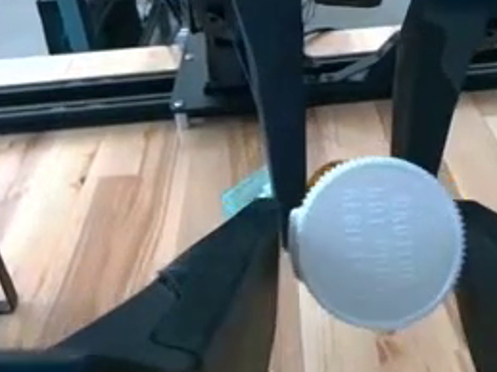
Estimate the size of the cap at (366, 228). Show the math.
Real span ~ 2.7 cm
Opposite edges: (319, 182), (440, 302)
Apparent span = sqrt((440 - 319)**2 + (302 - 182)**2) = 170 px
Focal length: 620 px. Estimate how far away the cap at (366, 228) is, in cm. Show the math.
Distance = focal length * real span / apparent span = 620 * 2.7 / 170 = 9.8 cm
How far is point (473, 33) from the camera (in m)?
0.15
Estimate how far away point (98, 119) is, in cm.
61.2
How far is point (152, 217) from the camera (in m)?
0.49
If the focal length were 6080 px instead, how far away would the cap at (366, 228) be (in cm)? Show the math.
Distance = focal length * real span / apparent span = 6080 * 2.7 / 170 = 96.6 cm
